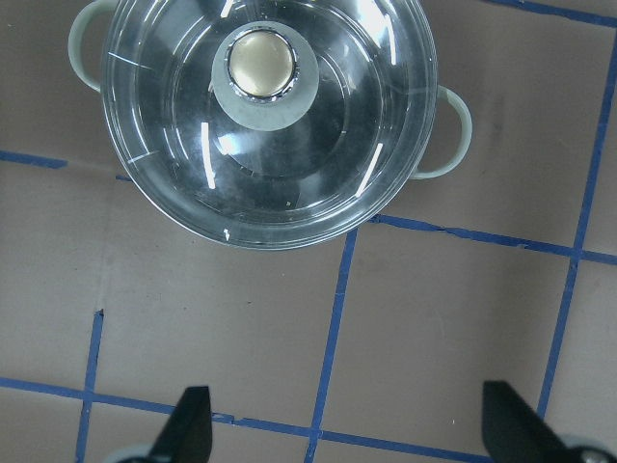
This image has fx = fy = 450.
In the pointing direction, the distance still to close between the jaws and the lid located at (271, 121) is 137 mm.
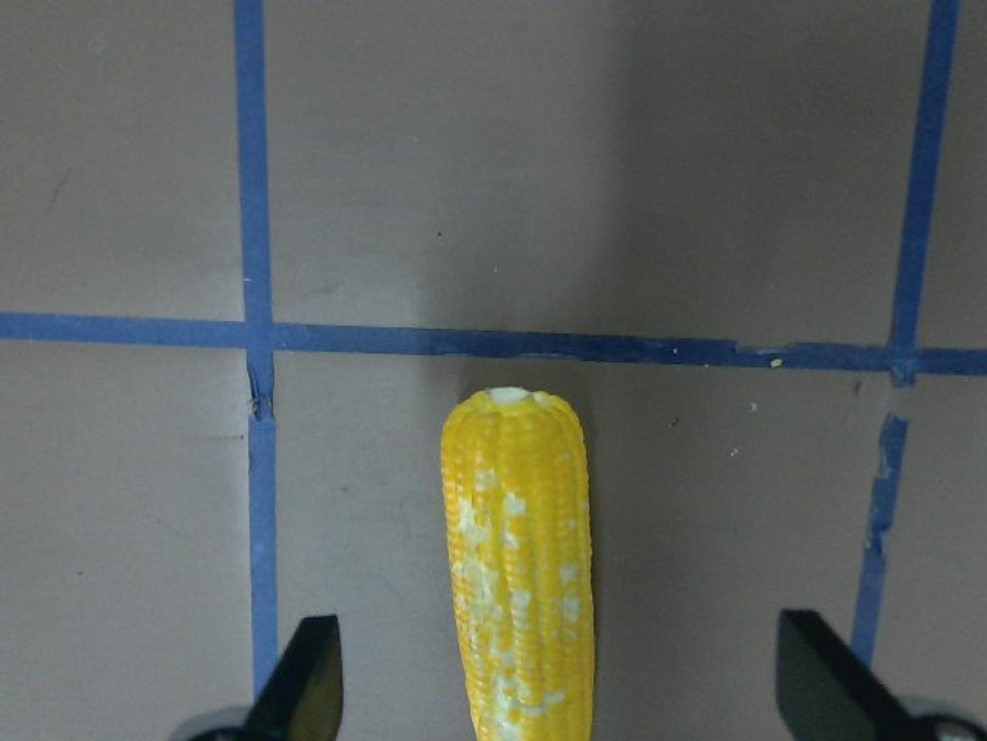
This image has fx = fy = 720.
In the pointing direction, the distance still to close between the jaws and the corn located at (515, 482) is 65 mm.
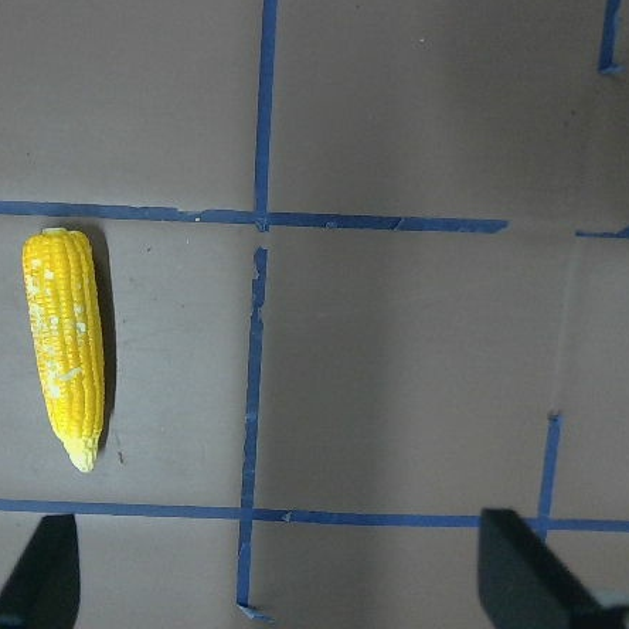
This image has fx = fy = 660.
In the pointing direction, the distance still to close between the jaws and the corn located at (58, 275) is 292 mm.
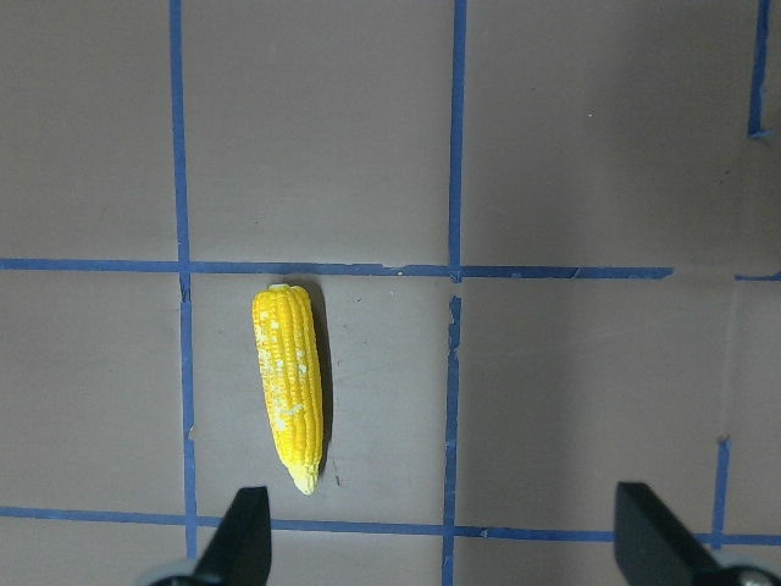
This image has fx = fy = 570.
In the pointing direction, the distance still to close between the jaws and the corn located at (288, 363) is 292 mm.
